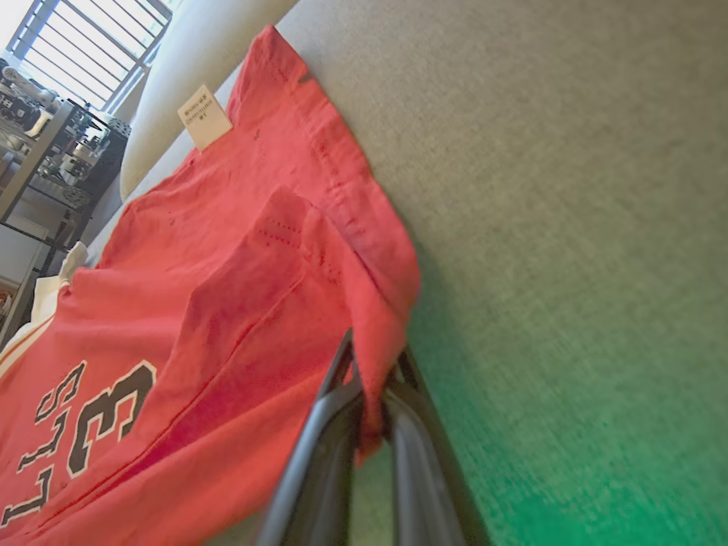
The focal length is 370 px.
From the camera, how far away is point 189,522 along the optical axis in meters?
0.131

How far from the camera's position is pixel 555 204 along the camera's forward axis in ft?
0.336

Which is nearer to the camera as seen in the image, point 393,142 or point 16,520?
point 393,142

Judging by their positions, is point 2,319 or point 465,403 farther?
point 2,319

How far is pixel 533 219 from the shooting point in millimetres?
105

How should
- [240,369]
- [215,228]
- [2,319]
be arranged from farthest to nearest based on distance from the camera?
[2,319] → [215,228] → [240,369]

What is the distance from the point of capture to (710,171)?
0.083 meters

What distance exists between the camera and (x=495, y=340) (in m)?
0.101

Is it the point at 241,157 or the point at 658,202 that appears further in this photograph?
the point at 241,157

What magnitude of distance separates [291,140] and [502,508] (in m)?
0.175

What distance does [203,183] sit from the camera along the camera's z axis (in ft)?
0.774

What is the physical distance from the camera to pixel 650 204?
8.9 cm

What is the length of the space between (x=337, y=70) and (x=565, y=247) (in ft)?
0.531

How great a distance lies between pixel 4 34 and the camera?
290.2 cm

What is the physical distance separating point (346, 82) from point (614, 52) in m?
0.123

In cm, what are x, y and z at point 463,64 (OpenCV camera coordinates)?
(3.8, -7.9, 14.2)

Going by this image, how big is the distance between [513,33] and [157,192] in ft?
0.777

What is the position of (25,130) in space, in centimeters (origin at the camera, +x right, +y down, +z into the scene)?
(-213.5, -90.2, 231.1)

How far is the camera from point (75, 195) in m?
2.473

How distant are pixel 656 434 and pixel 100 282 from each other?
0.982 feet

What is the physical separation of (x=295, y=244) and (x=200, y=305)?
0.047 meters

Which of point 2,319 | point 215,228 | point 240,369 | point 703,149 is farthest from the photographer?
point 2,319

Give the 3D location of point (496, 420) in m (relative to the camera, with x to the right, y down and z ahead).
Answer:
(0.034, 0.037, 0.095)
